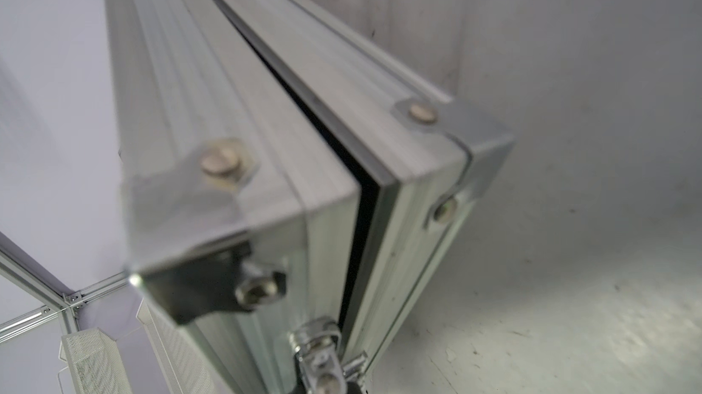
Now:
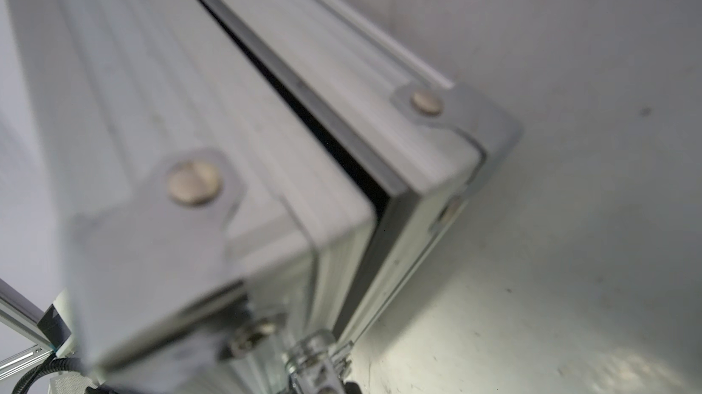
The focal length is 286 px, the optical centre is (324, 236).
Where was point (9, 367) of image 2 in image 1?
[18, 326]
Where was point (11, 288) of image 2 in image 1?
[19, 248]
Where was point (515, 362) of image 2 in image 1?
[568, 284]
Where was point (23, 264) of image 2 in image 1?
[30, 224]
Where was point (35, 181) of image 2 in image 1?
[40, 139]
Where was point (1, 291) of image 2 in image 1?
[9, 251]
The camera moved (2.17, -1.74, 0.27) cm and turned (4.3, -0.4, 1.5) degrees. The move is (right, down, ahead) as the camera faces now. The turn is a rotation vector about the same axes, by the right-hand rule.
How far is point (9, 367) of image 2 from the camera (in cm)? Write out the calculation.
Match in image 1: (18, 326)
Lens distortion: small, but non-square pixels can throw off triangulation
Estimated depth ≈ 72.4 cm
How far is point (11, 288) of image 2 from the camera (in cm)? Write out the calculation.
Match in image 1: (19, 248)
Lens distortion: small
With the camera's turn undone = (19, 248) rotated by (-4.3, 0.4, -1.5) degrees = (22, 277)
Shift in x = 22 − 11 = 11 px
Pixels from centre = 22 − 324 = -302 px
Depth = (focal length × move right − pixels from centre × move ahead) ÷ shift = (286 × 2.17 − (-302) × 0.27) ÷ 11 = (620.62 − (-81.54)) ÷ 11 = 702.16 ÷ 11 = 63.8 cm
